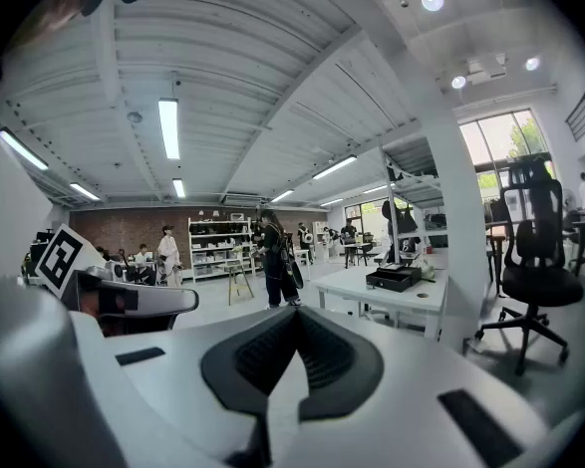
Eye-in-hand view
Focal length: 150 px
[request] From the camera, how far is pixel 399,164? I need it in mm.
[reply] 1458 mm.
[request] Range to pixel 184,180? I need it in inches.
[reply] Roughly 135 in.
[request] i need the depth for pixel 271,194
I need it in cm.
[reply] It's 532 cm away.
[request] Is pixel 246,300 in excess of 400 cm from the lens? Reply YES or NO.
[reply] NO
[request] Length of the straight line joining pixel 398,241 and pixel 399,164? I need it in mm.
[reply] Estimated: 998 mm.
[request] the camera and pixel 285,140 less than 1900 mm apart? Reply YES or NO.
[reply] NO
